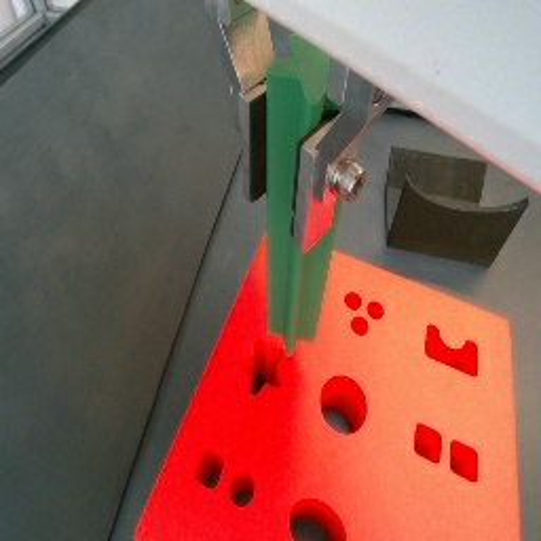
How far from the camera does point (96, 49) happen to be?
0.331 m

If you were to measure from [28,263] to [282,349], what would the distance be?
0.660 ft

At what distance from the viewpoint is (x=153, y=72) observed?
0.380 metres

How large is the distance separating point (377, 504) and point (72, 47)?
390mm

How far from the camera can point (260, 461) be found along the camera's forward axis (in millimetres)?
232

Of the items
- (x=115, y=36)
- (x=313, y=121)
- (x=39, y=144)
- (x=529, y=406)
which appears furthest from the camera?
(x=115, y=36)

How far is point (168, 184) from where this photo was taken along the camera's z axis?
0.363 m

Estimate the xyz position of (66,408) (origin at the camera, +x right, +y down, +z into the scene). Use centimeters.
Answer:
(-14.7, 7.6, 24.5)

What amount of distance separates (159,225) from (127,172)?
0.049m

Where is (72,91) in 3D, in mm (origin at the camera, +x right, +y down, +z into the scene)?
(-177, -126, 303)

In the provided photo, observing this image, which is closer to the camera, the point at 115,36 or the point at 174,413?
the point at 174,413

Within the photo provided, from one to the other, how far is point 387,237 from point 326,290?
134 mm

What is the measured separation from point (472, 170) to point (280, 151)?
0.394 m

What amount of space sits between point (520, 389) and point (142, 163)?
40.6 cm

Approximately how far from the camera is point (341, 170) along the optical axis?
108 mm

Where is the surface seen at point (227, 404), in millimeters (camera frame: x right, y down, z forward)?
(-28, 75, 252)

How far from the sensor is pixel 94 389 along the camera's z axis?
10.31 inches

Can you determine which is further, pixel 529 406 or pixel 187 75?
pixel 187 75

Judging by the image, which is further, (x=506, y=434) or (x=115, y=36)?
(x=115, y=36)

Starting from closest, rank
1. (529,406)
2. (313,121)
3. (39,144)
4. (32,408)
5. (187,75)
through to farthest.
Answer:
(313,121)
(32,408)
(39,144)
(529,406)
(187,75)

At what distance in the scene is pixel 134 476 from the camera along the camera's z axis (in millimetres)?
272

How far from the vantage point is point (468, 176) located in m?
0.421

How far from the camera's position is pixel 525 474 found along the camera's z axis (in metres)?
0.273
